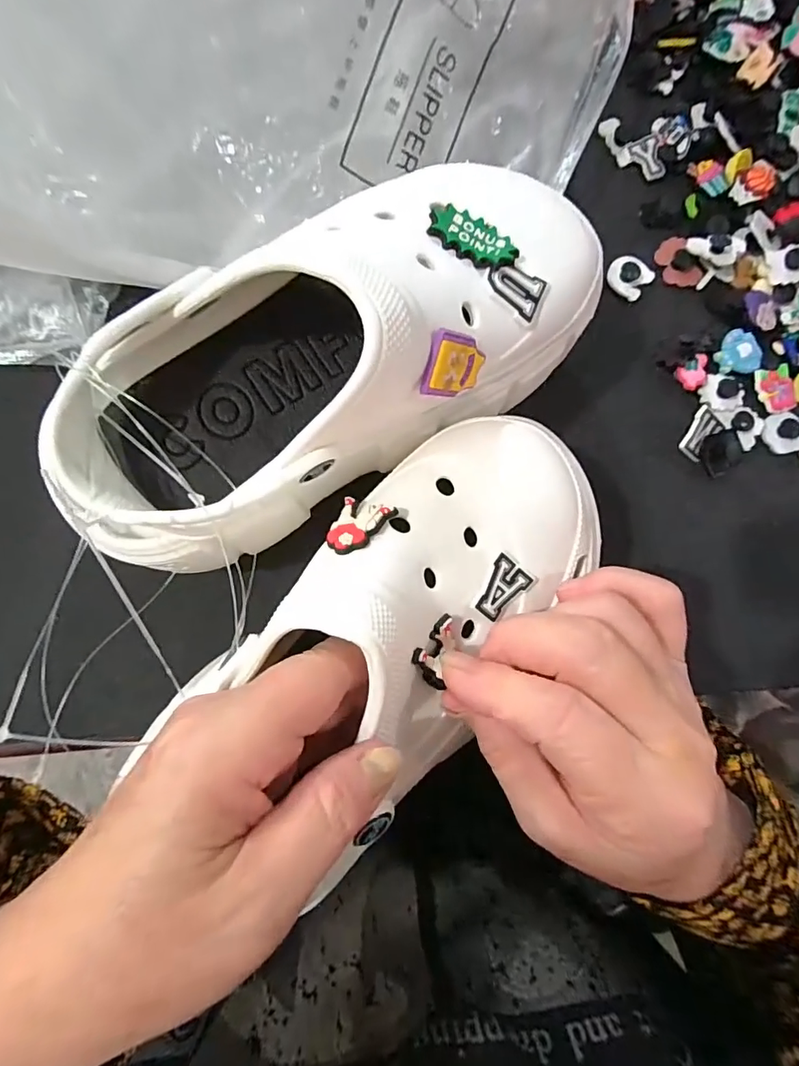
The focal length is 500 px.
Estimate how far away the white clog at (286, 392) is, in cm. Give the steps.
Opposite edges: (60, 514), (586, 216)
Physical size ≈ 23.3 cm
Apparent size = √((586 - 60)² + (514 - 216)²) = 605 px
Depth = focal length · physical size / apparent size = 500 · 23.3 / 605 = 19.3 cm
